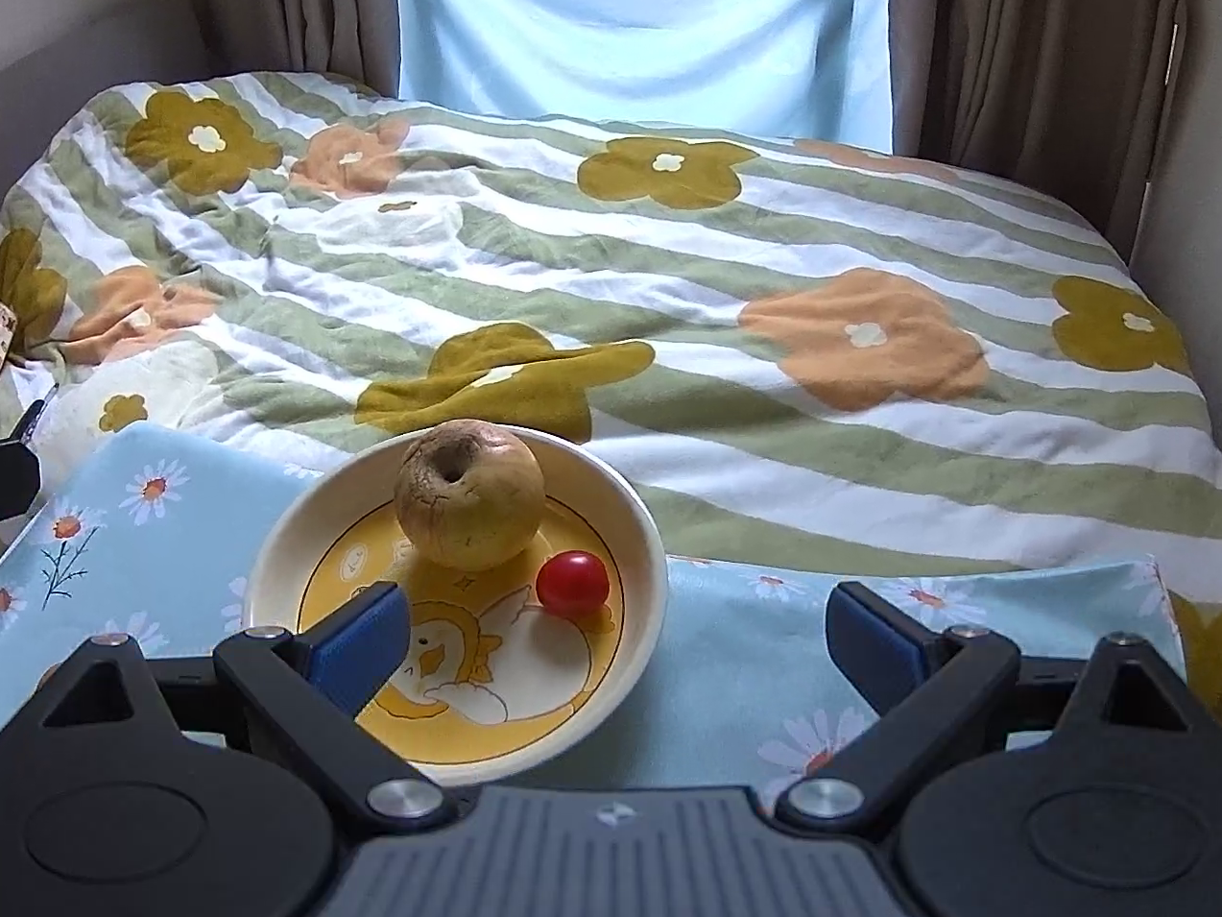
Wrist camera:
- lens-to-blue daisy cloth at 147,548 distance (centimetres): 36.2
- lens-to-little red tomato distance (centimetres): 31.4
- lens-to-bowl distance (centimetres): 30.2
- lens-to-flowered quilt at 834,357 distance (centimetres): 73.7
- lens-to-wrinkly brown apple distance (centimetres): 30.8
- the wrinkly brown apple breadth (centimetres): 6.9
- required jaw opening for the little red tomato (centimetres): 3.4
